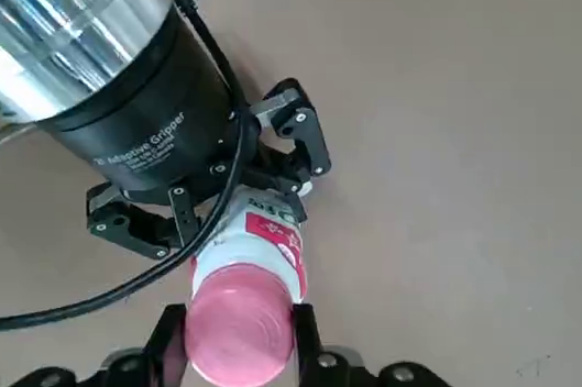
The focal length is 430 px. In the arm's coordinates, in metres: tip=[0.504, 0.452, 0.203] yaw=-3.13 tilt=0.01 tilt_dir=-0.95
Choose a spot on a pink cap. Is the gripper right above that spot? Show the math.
Pink cap: at (235, 336)
Spot straight below the gripper: (242, 321)
Offset right in the image ≈ -0.002 m
Offset up in the image ≈ -0.001 m
Image right, in the arm's axes = (cos(yaw), sin(yaw)) = (cos(-3.13), sin(-3.13)) = (-1.000, -0.012)
Image up, in the arm's axes = (-sin(yaw), cos(yaw)) = (0.012, -1.000)
Move = offset right * image right + offset up * image up = -0.002 * (-1.000, -0.012) + (-0.001) * (0.012, -1.000) = (0.002, 0.001) m
Target = tip + move = (0.504, 0.452) + (0.002, 0.001) = (0.506, 0.453) m
Distance to move = sqrt(0.002^2 + 0.001^2) = 0.002 m
Lined up (within 0.02 m)? 0.002 < 0.02, so yes
